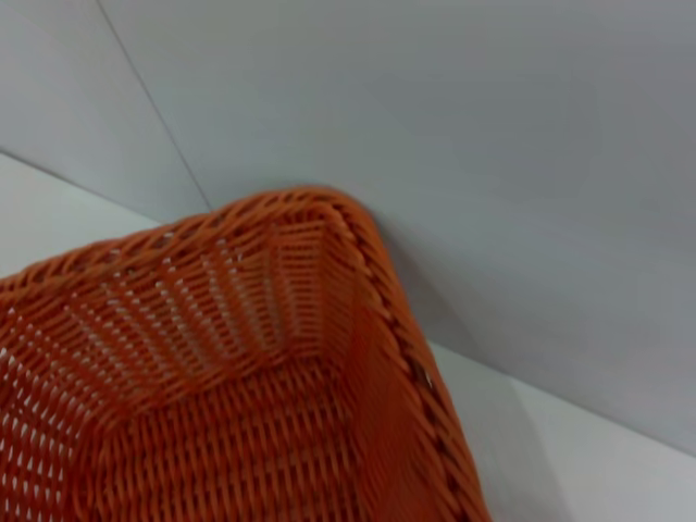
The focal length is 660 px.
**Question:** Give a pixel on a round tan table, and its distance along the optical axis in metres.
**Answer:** I don't see any round tan table in this image.

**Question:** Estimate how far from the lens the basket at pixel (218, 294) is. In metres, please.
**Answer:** approx. 0.314 metres

